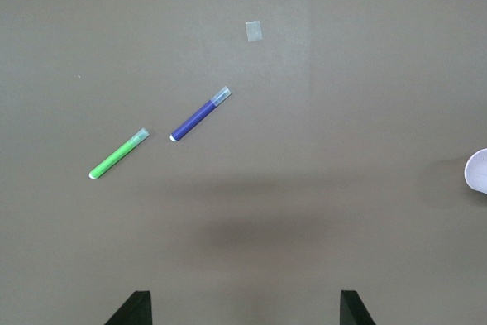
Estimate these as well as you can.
Q1. how far forward along the gripper's axis is the purple pen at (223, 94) relative to the finger tips
Use cm. Answer in JSON.
A1. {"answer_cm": 40}

Q2. distance left right from fingers to the purple pen? Use cm. Answer in JSON. Count right as positive.
A2. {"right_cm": -7}

